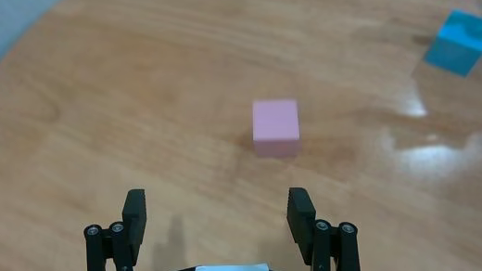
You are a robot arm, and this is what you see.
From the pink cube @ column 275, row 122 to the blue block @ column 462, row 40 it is 14.4cm.
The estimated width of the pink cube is 3.0cm.
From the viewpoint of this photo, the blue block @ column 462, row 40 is 25.1cm away.
